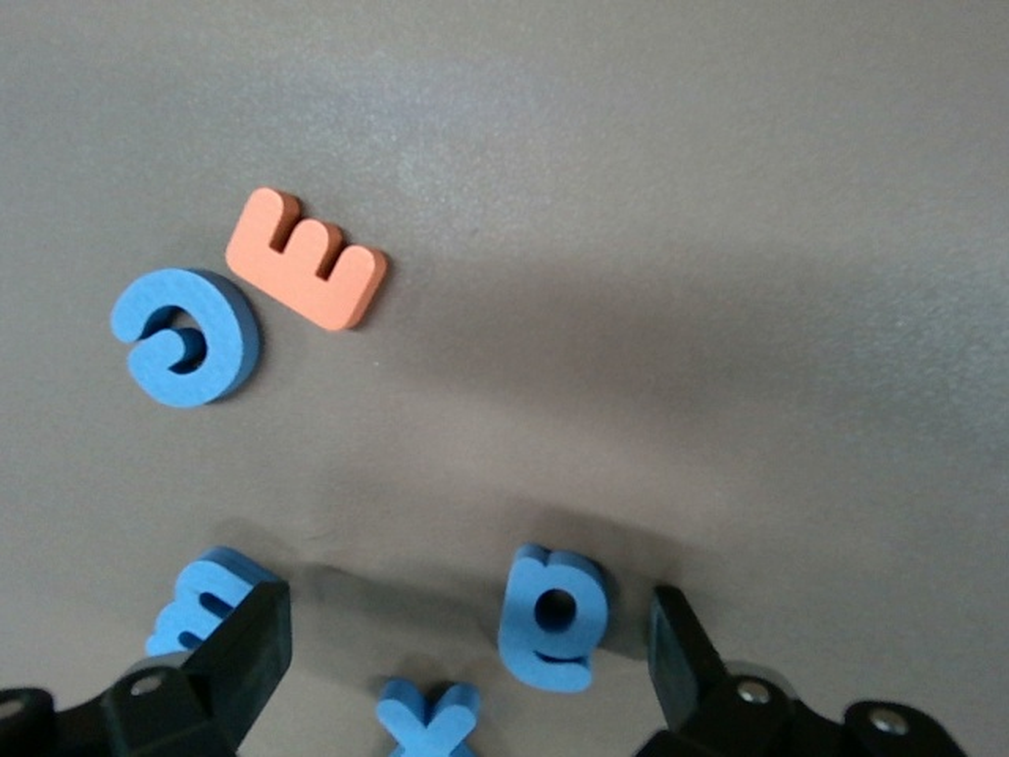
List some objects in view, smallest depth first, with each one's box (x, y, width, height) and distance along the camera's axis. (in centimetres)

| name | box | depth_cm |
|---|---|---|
| orange foam letter | [225, 188, 163, 143] | 13.2 |
| blue foam letter | [110, 268, 150, 139] | 14.4 |
| blue foam letter | [498, 544, 111, 148] | 14.8 |
| blue foam letter | [377, 678, 102, 79] | 15.3 |
| blue foam letter | [147, 547, 134, 109] | 15.3 |

